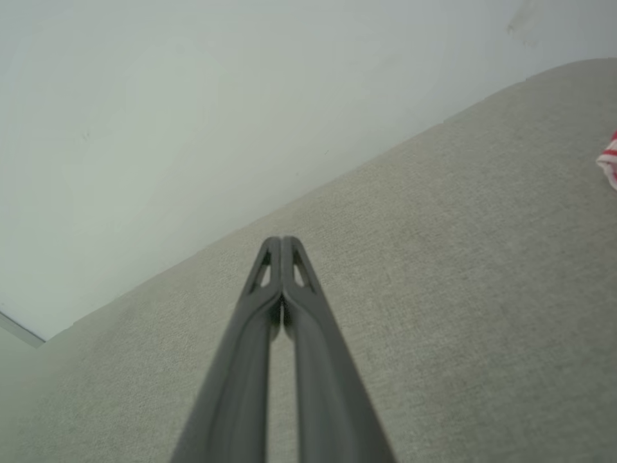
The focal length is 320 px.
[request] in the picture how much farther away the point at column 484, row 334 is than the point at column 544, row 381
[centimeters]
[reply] 2.8 centimeters behind.
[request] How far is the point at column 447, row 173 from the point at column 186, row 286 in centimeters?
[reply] approx 34.5 centimeters
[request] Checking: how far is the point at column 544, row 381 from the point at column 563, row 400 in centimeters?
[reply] Approximately 1.1 centimeters.
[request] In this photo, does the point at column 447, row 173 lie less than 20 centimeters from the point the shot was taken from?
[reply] no
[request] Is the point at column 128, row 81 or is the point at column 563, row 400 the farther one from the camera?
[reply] The point at column 128, row 81 is more distant.
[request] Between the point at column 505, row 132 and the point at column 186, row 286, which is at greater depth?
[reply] The point at column 186, row 286 is farther.
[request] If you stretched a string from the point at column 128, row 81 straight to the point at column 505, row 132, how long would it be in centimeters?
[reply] It comes to 57.5 centimeters.
